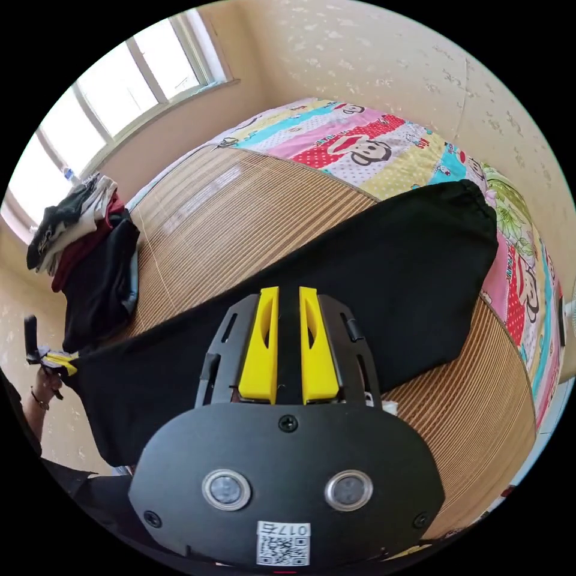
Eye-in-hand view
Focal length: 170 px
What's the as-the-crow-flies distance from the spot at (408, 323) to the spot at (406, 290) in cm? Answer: Roughly 3.5cm.
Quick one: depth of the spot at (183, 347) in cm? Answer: The depth is 17.8cm.
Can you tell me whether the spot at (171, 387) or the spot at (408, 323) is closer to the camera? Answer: The spot at (408, 323), it seems.
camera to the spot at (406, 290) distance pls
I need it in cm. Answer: Maybe 15.2cm.
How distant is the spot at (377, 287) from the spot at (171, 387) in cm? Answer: I get 26.8cm.
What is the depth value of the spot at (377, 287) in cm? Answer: It's about 15.9cm away.
